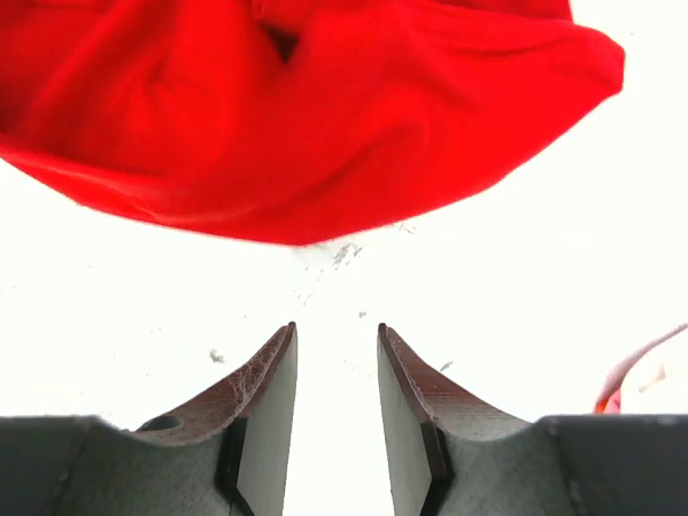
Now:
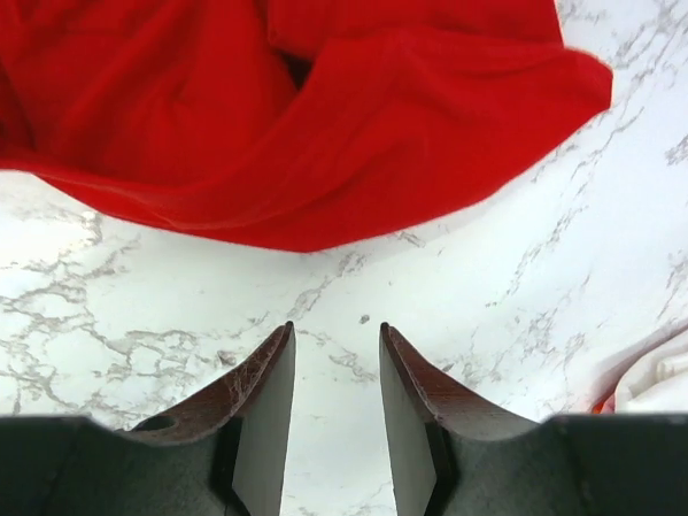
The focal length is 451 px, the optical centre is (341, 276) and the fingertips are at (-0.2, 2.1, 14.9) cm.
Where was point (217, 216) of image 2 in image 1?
[203, 208]
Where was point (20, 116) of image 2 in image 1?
out of view
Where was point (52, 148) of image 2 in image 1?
[23, 131]
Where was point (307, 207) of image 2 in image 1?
[299, 199]
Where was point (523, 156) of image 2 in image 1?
[528, 144]
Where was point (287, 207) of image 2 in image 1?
[278, 199]
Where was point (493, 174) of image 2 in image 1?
[496, 162]
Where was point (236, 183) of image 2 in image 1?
[219, 174]
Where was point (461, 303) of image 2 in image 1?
[460, 298]
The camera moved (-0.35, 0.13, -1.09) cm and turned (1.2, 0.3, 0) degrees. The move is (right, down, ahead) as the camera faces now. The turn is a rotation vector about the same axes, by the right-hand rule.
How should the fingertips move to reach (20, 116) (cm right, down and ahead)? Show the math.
Same point in image 1: out of view, so can't triangulate
Depth by eye: about 16.4 cm
Right of the camera: about -11.9 cm
Down from the camera: about -5.9 cm
From the fingertips = (right, down, depth) - fingertips = (-11.9, -5.9, 16.4) - (-0.2, 2.1, 14.9) = (-11.7, -8.0, 1.5) cm
Would closing now pinch that exact spot? no
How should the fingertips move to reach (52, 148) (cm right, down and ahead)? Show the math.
Same point in image 1: (23, 131)
Lens distortion: small
Without the rotation = (23, 131) rotated by (-1.2, -0.3, 0) degrees = (22, 141)
Parallax in x = 22 - 52 = -30 px
Pixels from centre = 22 - 341 = -319 px
Depth = (focal length * move right - pixels from centre * move ahead) / parallax = (451 * (-0.35) - (-319) * (-1.09)) / (-30) = (-157.85 - 347.71) / (-30) = -505.56 / (-30) = 16.9 cm
Right of the camera: about -11.0 cm
Down from the camera: about -4.9 cm
From the fingertips = (right, down, depth) - fingertips = (-11.0, -4.9, 16.9) - (-0.2, 2.1, 14.9) = (-10.8, -7.0, 2.0) cm
Would closing now pinch that exact spot? no
